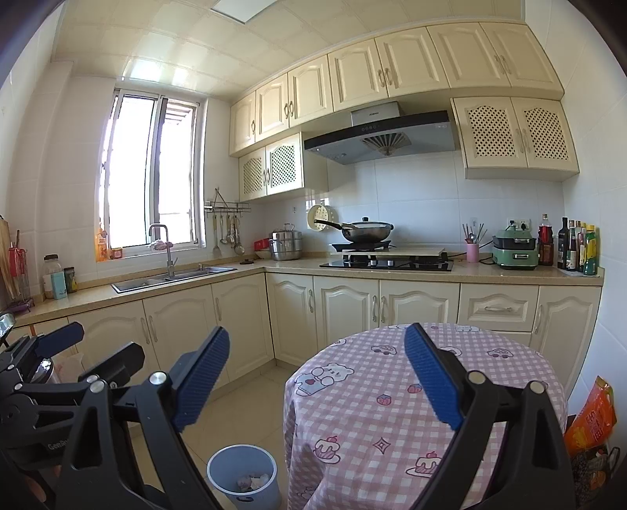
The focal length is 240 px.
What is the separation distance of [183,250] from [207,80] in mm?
1445

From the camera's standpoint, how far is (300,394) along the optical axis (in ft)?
1.31

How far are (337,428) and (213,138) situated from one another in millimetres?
2243

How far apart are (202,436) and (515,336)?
162.0cm

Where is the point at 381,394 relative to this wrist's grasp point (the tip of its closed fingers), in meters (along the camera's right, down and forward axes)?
(0.116, 0.202, 0.250)

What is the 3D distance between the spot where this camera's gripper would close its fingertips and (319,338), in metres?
1.38

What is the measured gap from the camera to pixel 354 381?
432 mm

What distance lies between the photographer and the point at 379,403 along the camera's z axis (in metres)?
0.35

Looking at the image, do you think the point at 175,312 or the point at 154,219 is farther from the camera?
the point at 154,219

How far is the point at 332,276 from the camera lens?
1.32 meters

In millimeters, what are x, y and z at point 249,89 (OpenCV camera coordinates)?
(-597, -1549, 1705)

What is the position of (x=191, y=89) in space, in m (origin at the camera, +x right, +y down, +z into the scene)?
(-1.097, -1.519, 1.502)

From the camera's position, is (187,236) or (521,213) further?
(187,236)

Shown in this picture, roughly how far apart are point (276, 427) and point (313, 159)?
1.81 m

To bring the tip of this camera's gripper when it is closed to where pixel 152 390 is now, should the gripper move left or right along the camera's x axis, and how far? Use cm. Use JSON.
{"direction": "left", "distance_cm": 5.6}

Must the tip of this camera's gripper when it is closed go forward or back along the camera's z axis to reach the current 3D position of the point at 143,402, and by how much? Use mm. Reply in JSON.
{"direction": "back", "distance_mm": 77}

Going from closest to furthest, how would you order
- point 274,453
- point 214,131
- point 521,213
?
point 274,453 → point 521,213 → point 214,131

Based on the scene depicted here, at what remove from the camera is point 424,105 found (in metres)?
1.13

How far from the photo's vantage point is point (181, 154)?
172.3 centimetres

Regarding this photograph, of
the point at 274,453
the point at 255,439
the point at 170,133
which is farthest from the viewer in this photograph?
the point at 170,133

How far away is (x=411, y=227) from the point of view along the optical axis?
1.57 m

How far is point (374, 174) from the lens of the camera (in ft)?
5.51

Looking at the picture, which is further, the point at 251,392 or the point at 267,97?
the point at 267,97

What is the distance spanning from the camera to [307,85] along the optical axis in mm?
1397

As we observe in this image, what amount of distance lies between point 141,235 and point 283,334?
1.32m

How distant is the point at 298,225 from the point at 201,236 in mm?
856

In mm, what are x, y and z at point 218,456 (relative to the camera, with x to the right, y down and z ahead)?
(-350, 695, 606)
